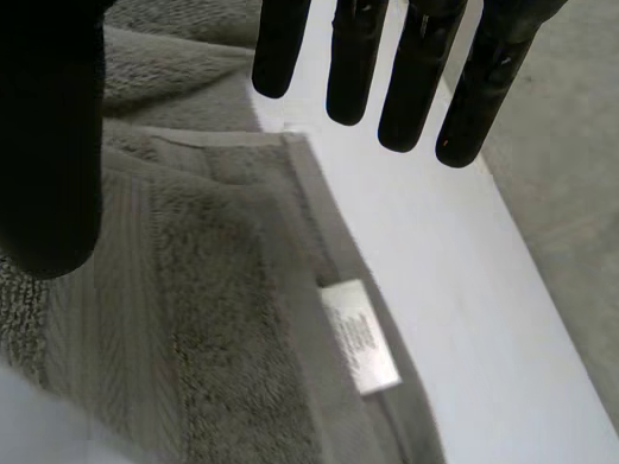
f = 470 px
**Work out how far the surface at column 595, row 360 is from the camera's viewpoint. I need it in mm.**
It's 531 mm away.

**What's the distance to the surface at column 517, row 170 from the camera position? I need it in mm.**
Approximately 642 mm.

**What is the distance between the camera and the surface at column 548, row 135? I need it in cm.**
Estimated at 62.3 cm.

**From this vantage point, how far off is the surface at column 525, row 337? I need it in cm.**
Looks like 48.1 cm.

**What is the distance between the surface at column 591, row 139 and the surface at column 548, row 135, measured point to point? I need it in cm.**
Close to 5.1 cm.

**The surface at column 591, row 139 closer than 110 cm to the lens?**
Yes

